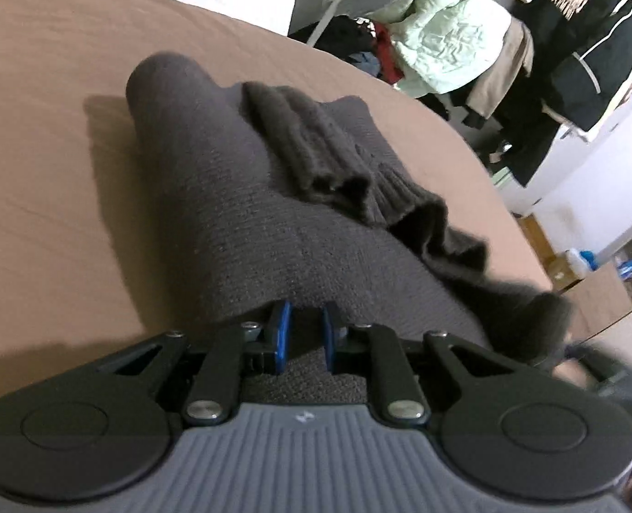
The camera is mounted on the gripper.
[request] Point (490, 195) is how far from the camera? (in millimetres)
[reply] About 616 mm
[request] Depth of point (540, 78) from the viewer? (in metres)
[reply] About 0.912 m
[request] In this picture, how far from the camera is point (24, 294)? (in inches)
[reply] About 5.4 in
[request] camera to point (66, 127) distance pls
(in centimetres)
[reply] About 20.2 cm
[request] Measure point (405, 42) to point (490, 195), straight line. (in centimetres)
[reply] About 60.4 cm
